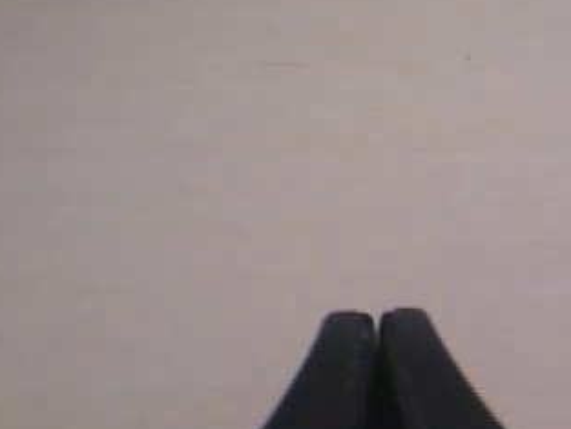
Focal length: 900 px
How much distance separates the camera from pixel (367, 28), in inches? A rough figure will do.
24
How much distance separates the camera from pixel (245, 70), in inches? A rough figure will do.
22
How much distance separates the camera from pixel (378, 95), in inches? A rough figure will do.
21
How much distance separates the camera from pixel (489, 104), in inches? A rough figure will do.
20
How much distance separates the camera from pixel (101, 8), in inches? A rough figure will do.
26
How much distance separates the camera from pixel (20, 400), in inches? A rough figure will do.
15
